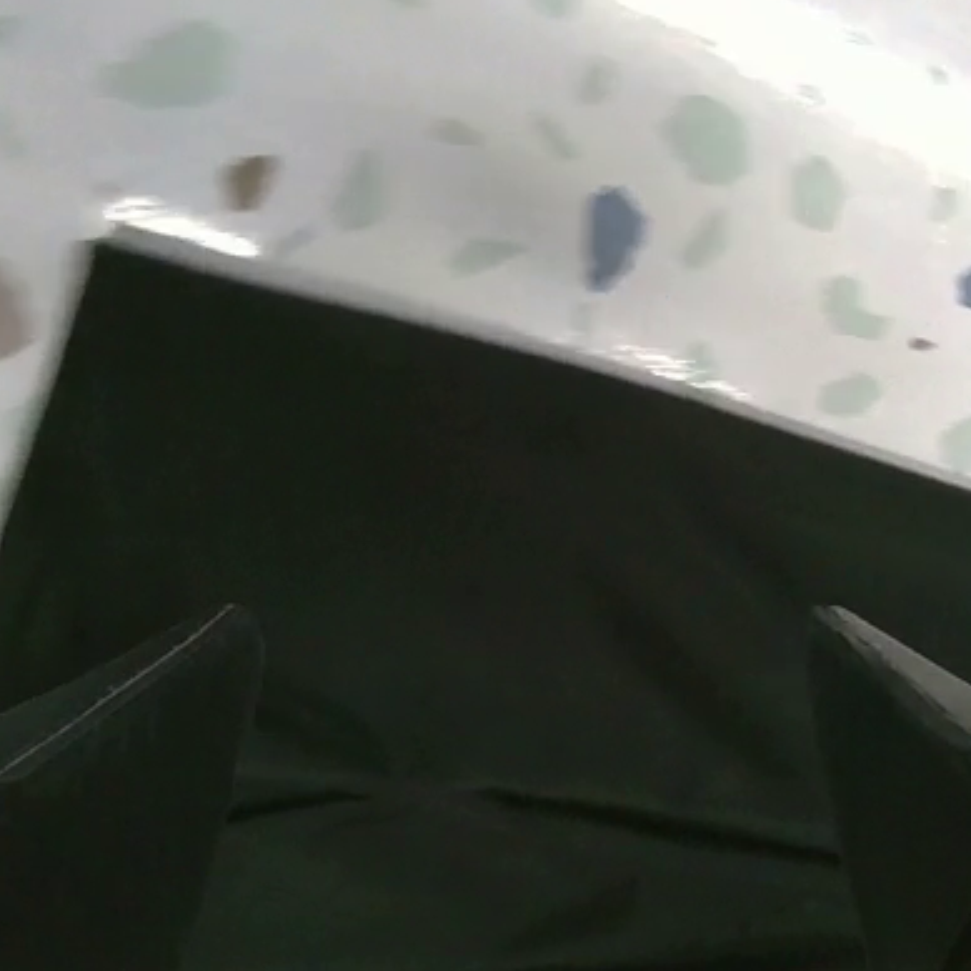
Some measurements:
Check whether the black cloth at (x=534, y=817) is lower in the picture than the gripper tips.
yes

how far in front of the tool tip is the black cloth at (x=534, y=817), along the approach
1.0 inches

